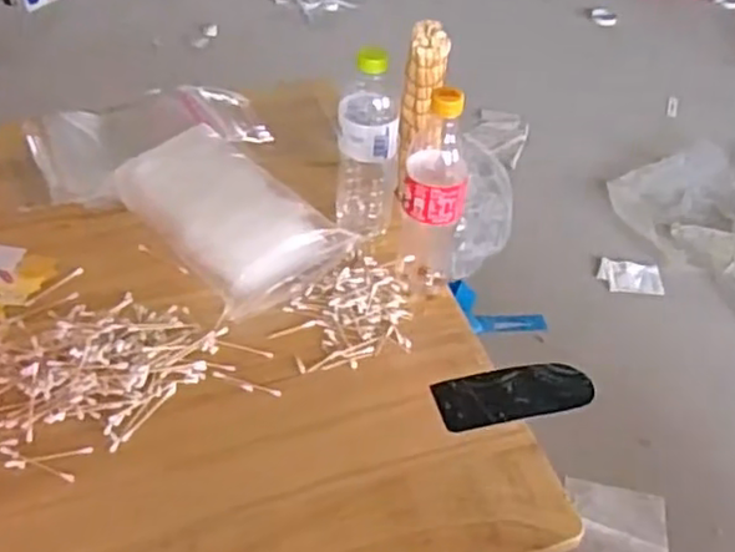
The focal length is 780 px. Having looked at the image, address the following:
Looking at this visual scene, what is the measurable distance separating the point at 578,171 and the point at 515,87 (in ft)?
1.323

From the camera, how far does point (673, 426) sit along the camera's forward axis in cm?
129.9

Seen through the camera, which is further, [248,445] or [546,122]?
[546,122]

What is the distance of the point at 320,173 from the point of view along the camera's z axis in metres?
1.001

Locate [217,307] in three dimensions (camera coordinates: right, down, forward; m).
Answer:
(-0.158, 0.033, 0.823)

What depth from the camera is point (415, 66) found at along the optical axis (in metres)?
0.727

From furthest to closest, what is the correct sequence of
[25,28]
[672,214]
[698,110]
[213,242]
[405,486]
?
[25,28]
[698,110]
[672,214]
[213,242]
[405,486]

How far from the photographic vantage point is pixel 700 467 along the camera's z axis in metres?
1.249

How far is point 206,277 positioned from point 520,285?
888mm

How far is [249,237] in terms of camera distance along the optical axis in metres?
0.844

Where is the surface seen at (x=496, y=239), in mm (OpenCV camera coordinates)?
(269, -75, 1624)

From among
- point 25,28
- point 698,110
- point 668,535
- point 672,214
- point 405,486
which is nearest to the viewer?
point 405,486

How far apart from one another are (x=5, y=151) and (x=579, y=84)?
1520 mm

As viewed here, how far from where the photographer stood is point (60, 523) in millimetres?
644

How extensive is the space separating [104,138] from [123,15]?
1.323 m

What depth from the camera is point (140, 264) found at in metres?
0.864

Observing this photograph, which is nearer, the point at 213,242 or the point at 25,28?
the point at 213,242

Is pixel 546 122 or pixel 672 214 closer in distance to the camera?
pixel 672 214

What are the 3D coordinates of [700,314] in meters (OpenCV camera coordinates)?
(0.649, 0.075, 1.507)

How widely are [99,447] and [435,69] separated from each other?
0.460 m

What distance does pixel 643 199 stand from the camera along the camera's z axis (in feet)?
5.609

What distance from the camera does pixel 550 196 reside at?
1710 mm

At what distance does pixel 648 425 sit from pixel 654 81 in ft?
3.551
